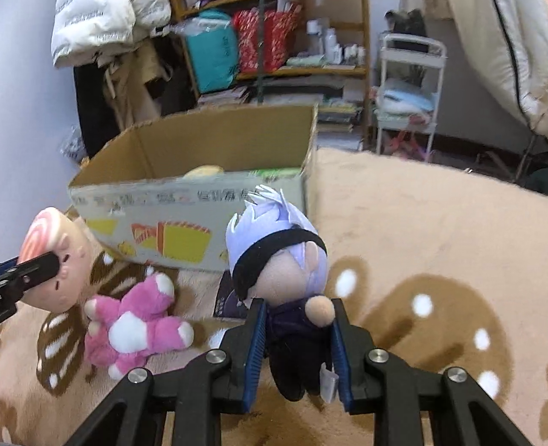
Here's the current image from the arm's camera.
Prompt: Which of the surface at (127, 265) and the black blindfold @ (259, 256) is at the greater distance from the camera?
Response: the surface at (127, 265)

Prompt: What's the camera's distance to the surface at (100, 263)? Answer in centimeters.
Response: 27.8 cm

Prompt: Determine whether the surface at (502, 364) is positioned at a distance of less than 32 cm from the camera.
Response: yes

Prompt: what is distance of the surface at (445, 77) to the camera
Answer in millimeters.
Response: 853 mm

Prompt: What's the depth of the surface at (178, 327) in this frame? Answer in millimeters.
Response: 176 mm

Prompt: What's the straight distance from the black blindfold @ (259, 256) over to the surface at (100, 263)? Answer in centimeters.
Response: 27.3 cm

